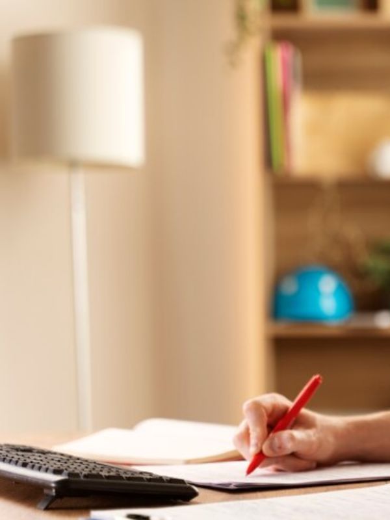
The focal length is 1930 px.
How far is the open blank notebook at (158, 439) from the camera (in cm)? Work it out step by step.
Edge pixels: (53, 448), (233, 441)
Physical size ≈ 26.5 cm
Size in the image = √((233 − 53)² + (448 − 441)²) = 180 px
Depth = focal length × physical size ÷ size in the image = 1930 × 26.5 ÷ 180 = 284.1 cm
